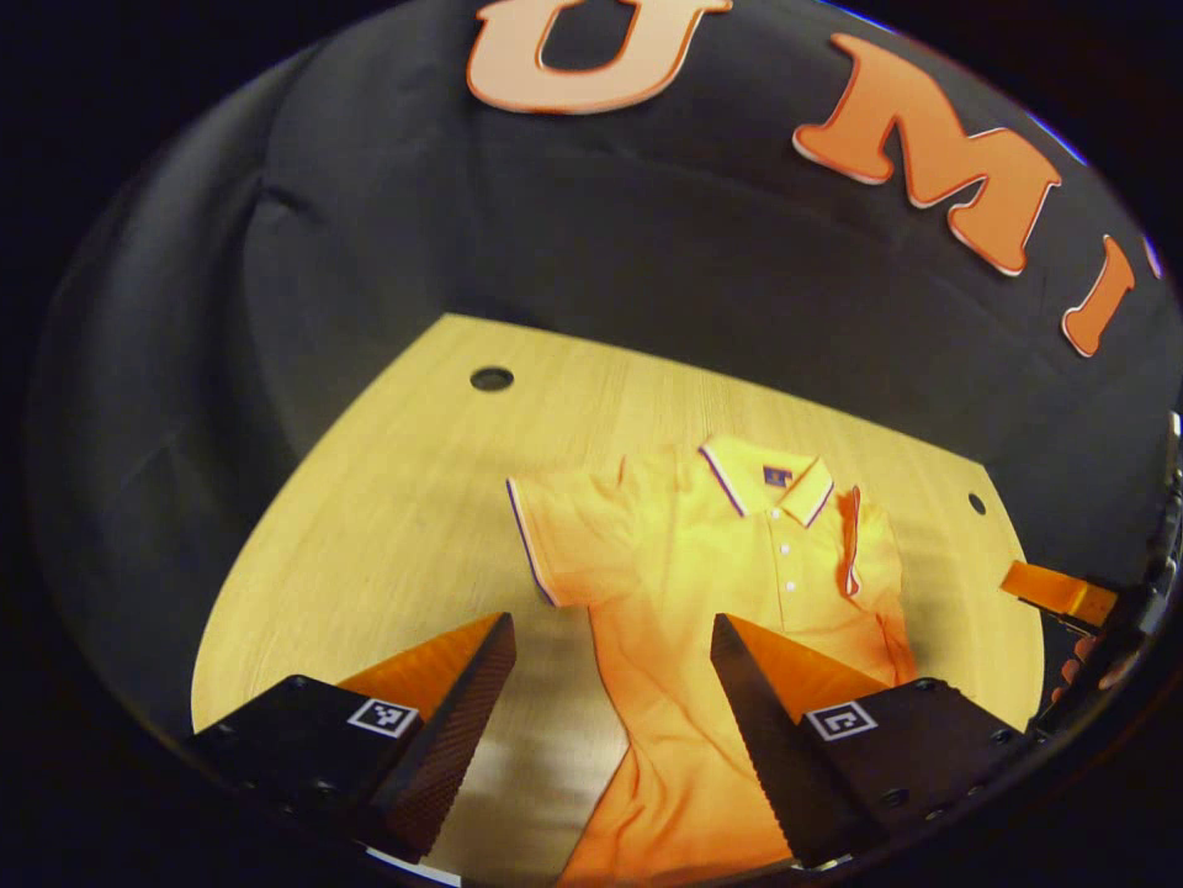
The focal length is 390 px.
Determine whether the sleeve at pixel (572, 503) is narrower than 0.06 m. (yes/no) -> No.
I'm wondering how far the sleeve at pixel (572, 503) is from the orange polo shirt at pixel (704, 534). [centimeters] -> Measured in 3D, the distance from the orange polo shirt at pixel (704, 534) to the sleeve at pixel (572, 503) is 13.0 cm.
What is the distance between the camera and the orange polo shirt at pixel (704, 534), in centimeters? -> In camera coordinates, the orange polo shirt at pixel (704, 534) has a depth of 35.8 cm.
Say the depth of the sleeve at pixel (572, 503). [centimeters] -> The sleeve at pixel (572, 503) is at a depth of 37.0 cm.
